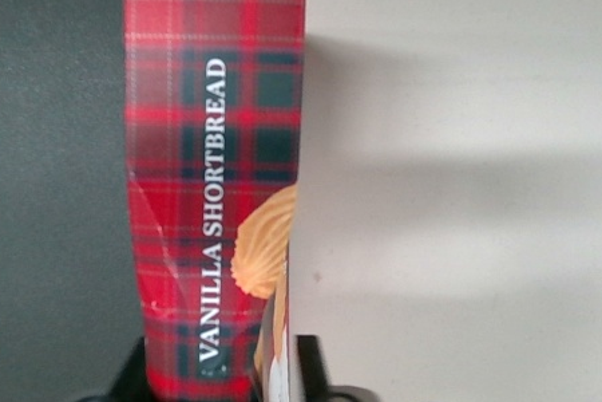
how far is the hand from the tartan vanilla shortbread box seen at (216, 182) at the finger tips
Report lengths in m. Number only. 0.072
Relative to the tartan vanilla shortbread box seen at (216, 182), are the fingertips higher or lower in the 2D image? lower
